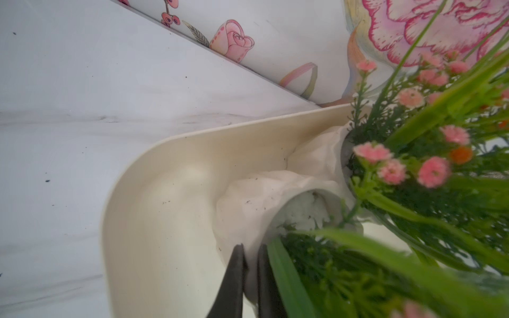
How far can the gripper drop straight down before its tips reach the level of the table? To bring its tips level with the table, the hand must descend 9.5 centimeters.
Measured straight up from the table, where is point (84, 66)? Point (84, 66) is 0.0 centimeters above the table.
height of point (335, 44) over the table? Point (335, 44) is 7.0 centimeters above the table.
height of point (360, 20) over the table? Measured up from the table, point (360, 20) is at 9.9 centimeters.
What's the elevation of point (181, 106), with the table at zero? Relative to the table, the height of point (181, 106) is 0.0 centimeters.
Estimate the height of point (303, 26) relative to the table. Relative to the table, the height of point (303, 26) is 6.9 centimeters.
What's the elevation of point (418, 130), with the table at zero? Measured up from the table, point (418, 130) is at 13.7 centimeters.
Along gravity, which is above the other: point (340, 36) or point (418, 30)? The one that's higher is point (418, 30).
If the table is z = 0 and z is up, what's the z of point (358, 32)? Point (358, 32) is 9.1 centimeters above the table.
